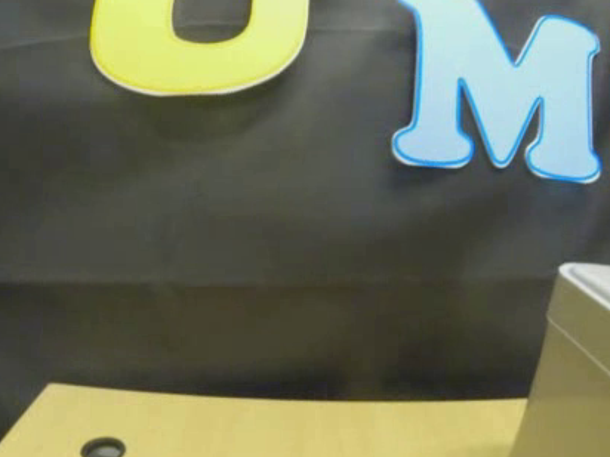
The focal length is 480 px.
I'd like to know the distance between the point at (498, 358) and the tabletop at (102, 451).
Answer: Somewhere around 62.2 centimeters.
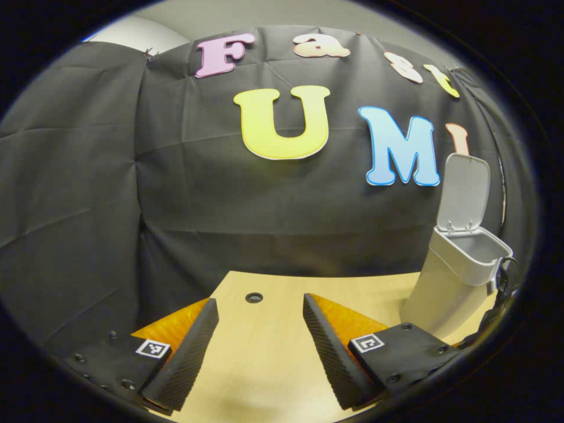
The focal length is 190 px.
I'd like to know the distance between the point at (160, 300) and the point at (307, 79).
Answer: Somewhere around 148.9 centimeters.
